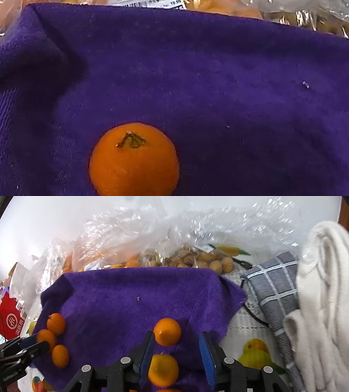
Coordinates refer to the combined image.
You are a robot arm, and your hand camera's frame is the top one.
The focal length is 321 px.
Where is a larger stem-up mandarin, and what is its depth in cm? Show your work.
Pixel: (133, 165)
Edge pixels: (88, 166), (179, 166)
Size in the image = 179 - 88 = 91 px
Physical size ≈ 4.1 cm
Distance = focal length * physical size / size in the image = 321 * 4.1 / 91 = 14.5 cm
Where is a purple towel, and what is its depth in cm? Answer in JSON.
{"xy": [202, 71], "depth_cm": 22.8}
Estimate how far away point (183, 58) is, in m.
0.227
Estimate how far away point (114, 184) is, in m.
0.136
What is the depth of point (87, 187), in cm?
15.9
